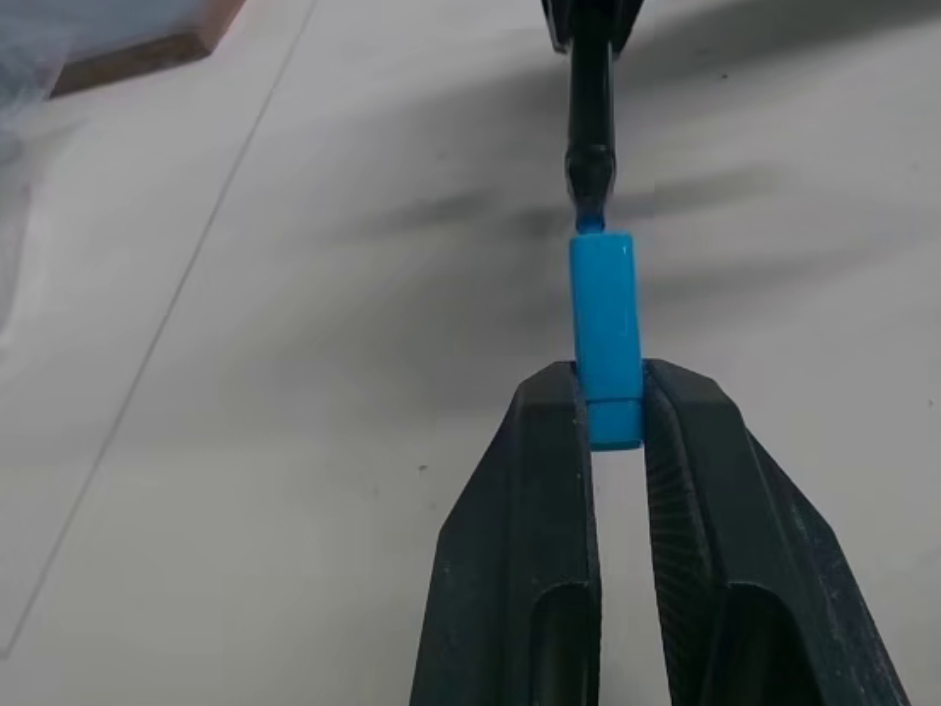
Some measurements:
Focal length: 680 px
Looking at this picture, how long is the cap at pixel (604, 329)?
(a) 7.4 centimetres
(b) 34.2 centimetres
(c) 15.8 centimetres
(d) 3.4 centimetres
d
